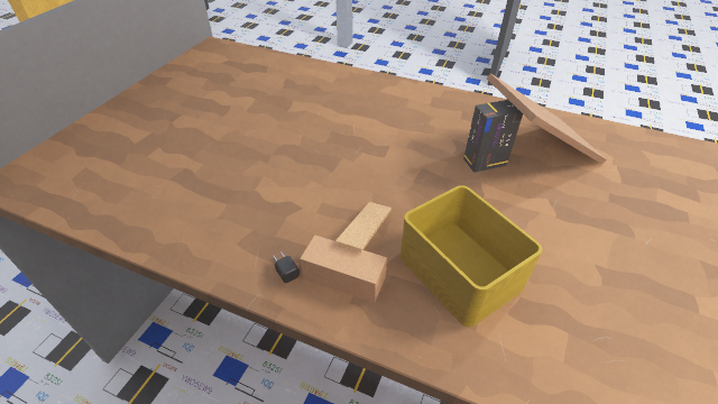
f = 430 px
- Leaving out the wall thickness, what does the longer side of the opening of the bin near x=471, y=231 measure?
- 0.147 meters
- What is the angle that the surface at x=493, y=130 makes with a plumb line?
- 0°
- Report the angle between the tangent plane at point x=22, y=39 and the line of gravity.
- 0°
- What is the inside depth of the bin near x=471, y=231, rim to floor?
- 0.084 meters
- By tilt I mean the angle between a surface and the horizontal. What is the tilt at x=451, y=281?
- 90°
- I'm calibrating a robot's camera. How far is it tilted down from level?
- 45°
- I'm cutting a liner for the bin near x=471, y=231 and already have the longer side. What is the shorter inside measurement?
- 0.113 meters
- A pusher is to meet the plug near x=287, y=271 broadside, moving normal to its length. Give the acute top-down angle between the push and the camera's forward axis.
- 56°
